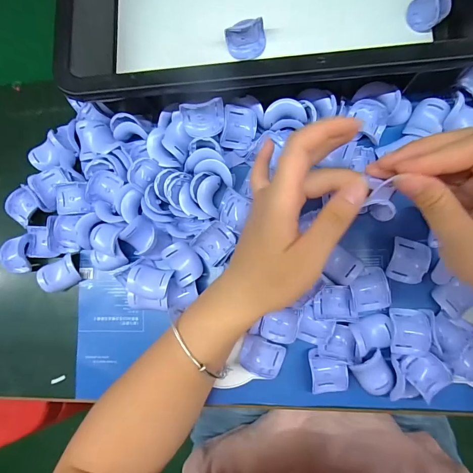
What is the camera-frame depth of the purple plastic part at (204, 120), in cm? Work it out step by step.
Edge pixels: (179, 110), (224, 110)
Physical span across the line of sight: about 3.9 cm
Span in pixels = 224 - 179 = 45 px
Focal length: about 330 px
Distance from the camera = focal length * physical span / span in pixels = 330 * 3.9 / 45 = 28.6 cm
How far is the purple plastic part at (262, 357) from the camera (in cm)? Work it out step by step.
Edge pixels: (241, 349), (281, 366)
Physical span across the line of sight: about 3.9 cm
Span in pixels = sqrt((281 - 241)^2 + (366 - 349)^2) = 43 px
Distance from the camera = focal length * physical span / span in pixels = 330 * 3.9 / 43 = 29.9 cm
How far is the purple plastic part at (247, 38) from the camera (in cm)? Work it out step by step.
Edge pixels: (245, 19), (245, 60)
Physical span across the line of sight: about 3.9 cm
Span in pixels = 60 - 19 = 41 px
Distance from the camera = focal length * physical span / span in pixels = 330 * 3.9 / 41 = 31.4 cm
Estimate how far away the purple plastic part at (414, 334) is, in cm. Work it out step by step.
Edge pixels: (411, 309), (411, 354)
Physical span across the line of sight: about 3.7 cm
Span in pixels = 354 - 309 = 45 px
Distance from the camera = focal length * physical span / span in pixels = 330 * 3.7 / 45 = 27.1 cm
